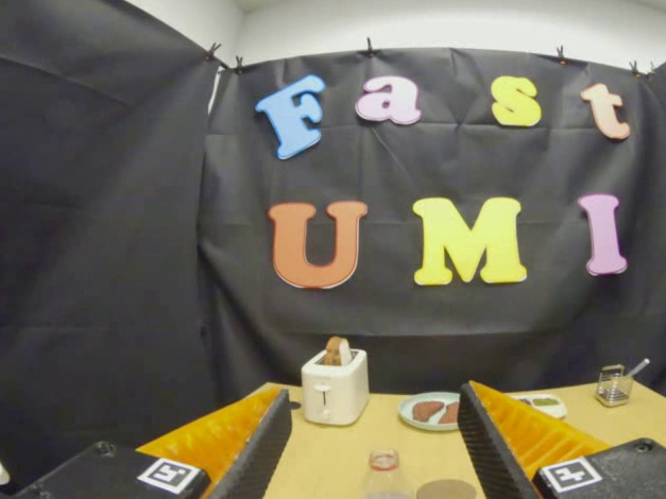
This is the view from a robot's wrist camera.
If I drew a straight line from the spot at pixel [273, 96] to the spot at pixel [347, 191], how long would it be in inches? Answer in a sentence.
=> A straight line from the spot at pixel [273, 96] to the spot at pixel [347, 191] would be 22.3 inches long.
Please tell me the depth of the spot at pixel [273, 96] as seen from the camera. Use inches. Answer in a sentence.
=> From the lens, the spot at pixel [273, 96] is about 47.3 inches away.
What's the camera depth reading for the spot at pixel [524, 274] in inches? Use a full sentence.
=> The distance from the camera to the spot at pixel [524, 274] comes out to 36.0 inches.
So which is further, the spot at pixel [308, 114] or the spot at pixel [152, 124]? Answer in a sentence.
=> In this photo, of the spot at pixel [308, 114] and the spot at pixel [152, 124], the more distant one is the spot at pixel [308, 114].
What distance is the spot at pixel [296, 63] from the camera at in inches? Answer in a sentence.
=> Along the camera's viewing axis, the spot at pixel [296, 63] is 47.7 inches out.
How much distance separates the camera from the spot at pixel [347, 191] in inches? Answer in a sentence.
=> The camera is separated from the spot at pixel [347, 191] by 42.7 inches.
